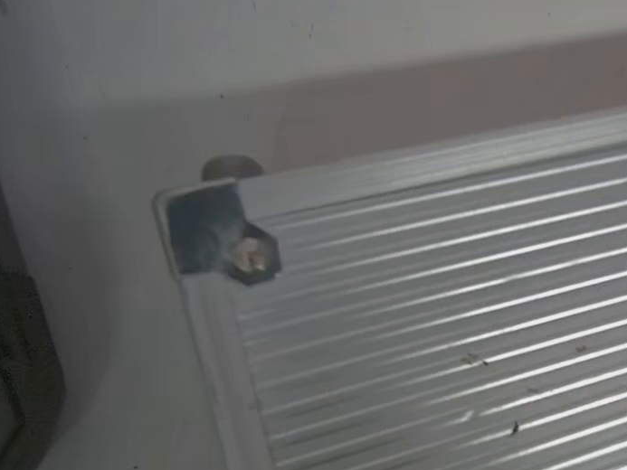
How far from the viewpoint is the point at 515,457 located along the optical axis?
0.112 meters

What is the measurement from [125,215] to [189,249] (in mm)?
74

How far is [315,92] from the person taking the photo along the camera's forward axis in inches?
7.76

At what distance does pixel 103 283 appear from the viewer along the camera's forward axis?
19.2 cm

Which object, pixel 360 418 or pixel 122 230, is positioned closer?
pixel 360 418

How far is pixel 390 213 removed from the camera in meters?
0.125

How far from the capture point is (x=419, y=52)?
0.648ft

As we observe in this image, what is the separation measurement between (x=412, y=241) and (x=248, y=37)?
0.102 meters

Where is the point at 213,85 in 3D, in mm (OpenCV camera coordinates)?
(-25, -38, 200)

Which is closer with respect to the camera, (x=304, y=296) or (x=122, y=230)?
(x=304, y=296)

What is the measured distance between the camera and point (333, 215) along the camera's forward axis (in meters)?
0.126

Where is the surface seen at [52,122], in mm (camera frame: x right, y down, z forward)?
(-66, -26, 201)

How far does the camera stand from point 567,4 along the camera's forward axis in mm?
201

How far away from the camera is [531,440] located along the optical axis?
0.113m

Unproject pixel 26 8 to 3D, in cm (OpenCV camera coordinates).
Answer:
(-7.2, -5.5, 21.0)

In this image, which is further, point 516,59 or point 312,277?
point 516,59

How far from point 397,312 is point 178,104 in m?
0.105

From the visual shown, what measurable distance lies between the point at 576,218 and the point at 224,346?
0.244 ft

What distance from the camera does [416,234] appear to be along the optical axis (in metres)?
0.124

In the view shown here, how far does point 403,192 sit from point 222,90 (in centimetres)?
8.9

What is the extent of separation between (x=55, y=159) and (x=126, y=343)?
0.050m
